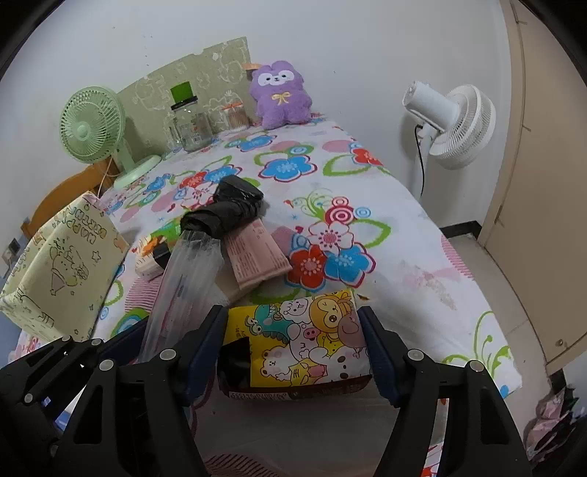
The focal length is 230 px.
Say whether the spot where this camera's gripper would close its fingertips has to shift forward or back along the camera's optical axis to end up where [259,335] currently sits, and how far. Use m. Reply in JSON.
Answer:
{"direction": "back", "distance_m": 0.024}

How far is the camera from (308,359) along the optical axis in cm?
9.4

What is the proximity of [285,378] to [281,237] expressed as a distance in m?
0.129

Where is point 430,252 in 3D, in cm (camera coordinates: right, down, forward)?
(11.0, 0.1, 15.5)

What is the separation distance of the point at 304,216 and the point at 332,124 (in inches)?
13.22

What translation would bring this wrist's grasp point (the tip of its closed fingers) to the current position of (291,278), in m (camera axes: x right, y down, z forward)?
(-0.001, -0.017, 0.036)

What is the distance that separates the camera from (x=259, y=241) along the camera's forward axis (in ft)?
0.594

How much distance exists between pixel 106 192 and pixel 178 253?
0.660 metres

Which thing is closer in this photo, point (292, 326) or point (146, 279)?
point (292, 326)

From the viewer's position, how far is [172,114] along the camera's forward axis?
0.531 metres

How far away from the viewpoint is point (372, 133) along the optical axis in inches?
25.21

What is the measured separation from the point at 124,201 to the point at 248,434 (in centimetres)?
50.3

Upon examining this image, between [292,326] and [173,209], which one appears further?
[173,209]

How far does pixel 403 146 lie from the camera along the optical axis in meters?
0.674

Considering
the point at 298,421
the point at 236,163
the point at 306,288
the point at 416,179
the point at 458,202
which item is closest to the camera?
the point at 298,421

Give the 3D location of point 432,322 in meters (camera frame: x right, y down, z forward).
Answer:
(0.089, 0.045, 0.118)

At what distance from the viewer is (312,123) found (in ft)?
1.508

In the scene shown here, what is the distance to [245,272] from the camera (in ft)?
0.525

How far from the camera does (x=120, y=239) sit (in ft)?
0.746

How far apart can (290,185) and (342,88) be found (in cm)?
51.6

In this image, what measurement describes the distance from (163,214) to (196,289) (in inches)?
8.49

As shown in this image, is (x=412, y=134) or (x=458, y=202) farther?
(x=458, y=202)

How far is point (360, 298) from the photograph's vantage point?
5.61 inches

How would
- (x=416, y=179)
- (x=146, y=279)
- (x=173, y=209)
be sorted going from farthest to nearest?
(x=416, y=179) > (x=173, y=209) > (x=146, y=279)

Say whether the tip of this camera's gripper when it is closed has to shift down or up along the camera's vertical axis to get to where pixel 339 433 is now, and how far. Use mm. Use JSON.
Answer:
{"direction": "down", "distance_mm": 57}

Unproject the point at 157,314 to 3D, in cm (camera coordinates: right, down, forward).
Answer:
(-7.8, 3.7, 11.1)

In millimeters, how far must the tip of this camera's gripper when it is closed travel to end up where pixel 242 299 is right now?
48
